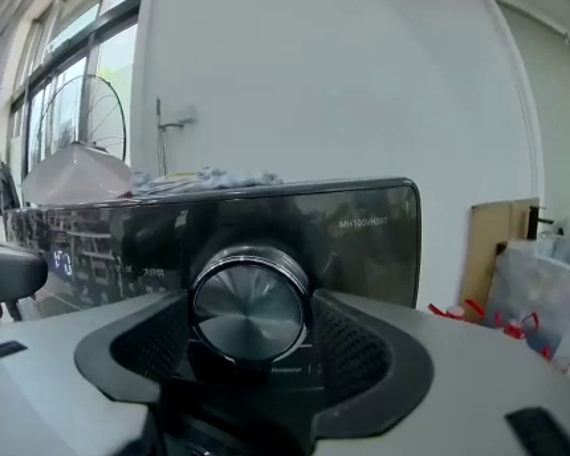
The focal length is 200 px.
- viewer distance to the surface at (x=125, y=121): 102.6 cm
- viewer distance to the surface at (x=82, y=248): 11.3 cm
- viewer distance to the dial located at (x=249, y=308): 9.3 cm
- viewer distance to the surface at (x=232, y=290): 9.2 cm
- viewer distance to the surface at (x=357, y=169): 80.9 cm
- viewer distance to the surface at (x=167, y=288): 11.6 cm
